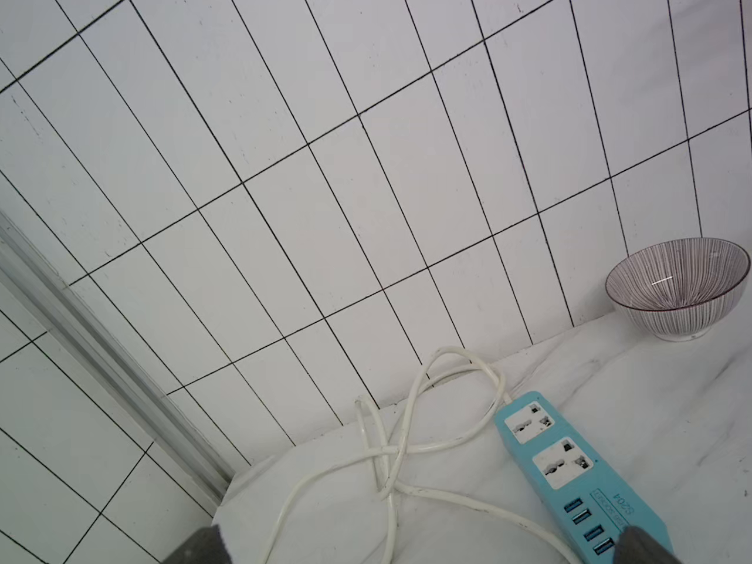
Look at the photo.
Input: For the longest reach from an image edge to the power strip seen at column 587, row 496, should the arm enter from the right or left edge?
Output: Left.
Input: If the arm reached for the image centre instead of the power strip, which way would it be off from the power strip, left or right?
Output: Left.
